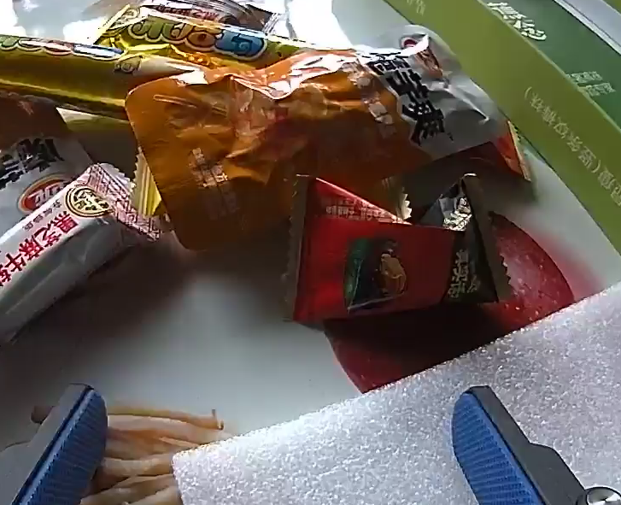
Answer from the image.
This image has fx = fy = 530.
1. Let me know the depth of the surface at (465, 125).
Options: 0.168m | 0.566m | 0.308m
0.168m
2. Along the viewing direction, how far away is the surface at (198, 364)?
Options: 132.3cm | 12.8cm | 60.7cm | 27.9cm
12.8cm
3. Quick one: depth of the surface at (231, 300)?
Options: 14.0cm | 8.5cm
14.0cm
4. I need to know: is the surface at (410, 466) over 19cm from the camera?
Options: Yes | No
No
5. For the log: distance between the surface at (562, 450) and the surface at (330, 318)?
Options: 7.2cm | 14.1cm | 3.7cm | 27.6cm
7.2cm
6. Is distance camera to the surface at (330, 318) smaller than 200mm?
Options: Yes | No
Yes
